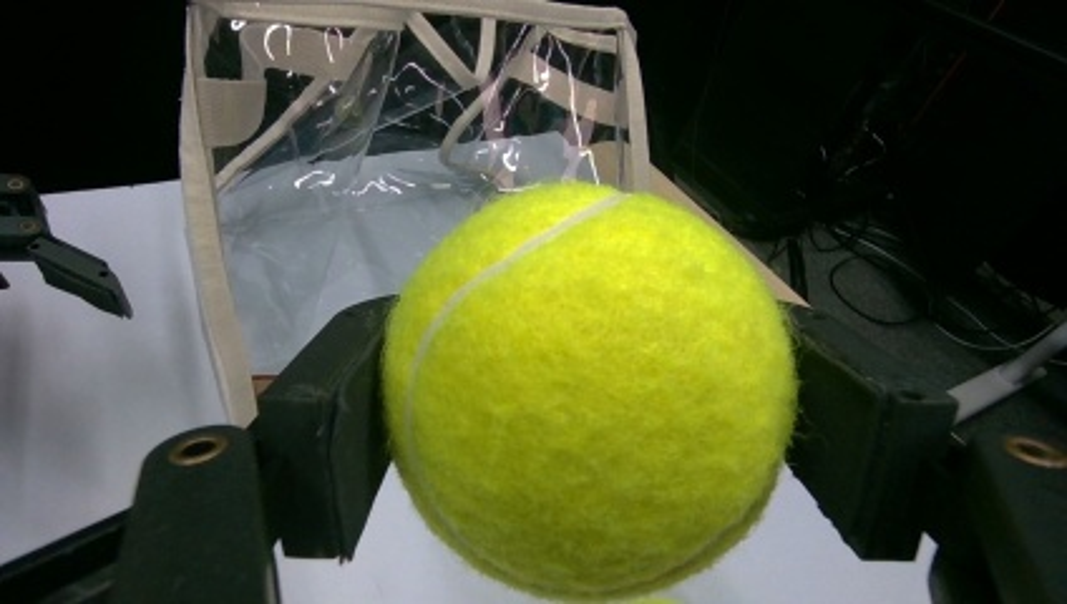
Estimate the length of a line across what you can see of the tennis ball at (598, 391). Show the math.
True size ~ 5.9 cm
Opposite edges: (383, 391), (796, 391)
Apparent size = 796 - 383 = 413 px
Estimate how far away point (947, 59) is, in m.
1.538
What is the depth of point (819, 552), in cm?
29.1
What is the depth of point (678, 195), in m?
0.561
